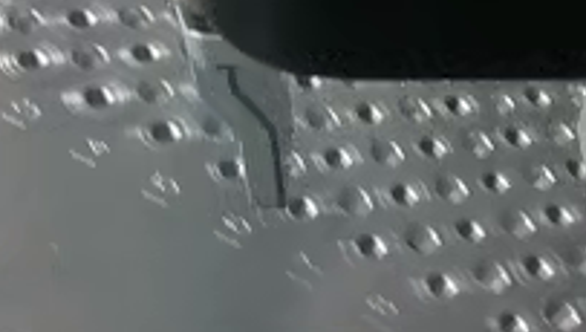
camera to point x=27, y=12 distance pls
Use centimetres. It's roughly 24.0 centimetres from the lens.
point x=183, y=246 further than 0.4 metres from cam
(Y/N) N
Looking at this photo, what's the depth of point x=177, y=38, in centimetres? Roughly 24.6 centimetres from the viewpoint.
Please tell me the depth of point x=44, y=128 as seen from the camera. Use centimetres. 21.8 centimetres or so.
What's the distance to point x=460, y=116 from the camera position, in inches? The camera is 9.8 inches from point x=460, y=116.
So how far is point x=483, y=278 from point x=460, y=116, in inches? Approximately 2.1 inches.
